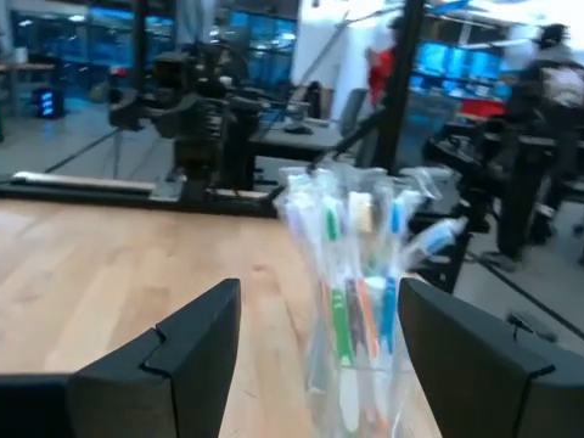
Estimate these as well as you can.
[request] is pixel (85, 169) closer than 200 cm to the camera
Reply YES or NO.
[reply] NO
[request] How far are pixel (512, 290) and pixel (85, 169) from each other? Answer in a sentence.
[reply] My estimate is 361.1 cm.
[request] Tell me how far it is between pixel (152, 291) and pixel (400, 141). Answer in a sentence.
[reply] It comes to 54.0 cm.
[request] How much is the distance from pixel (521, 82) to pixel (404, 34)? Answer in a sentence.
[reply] I'd say 23.1 cm.
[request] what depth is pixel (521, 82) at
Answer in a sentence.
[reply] I'd say 72.4 cm.
